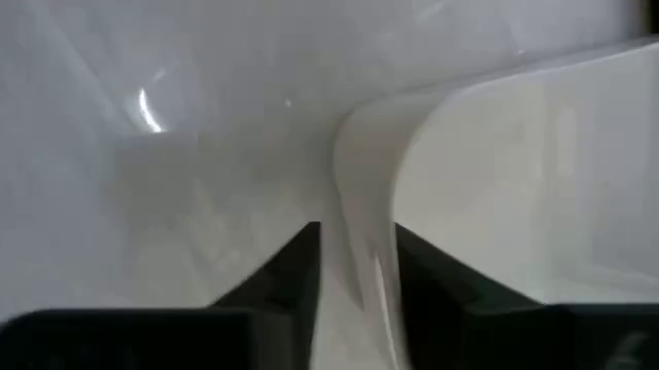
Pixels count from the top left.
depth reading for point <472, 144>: 18.8 cm
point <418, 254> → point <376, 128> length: 10.1 cm
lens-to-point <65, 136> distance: 13.2 cm
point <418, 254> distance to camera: 8.2 cm
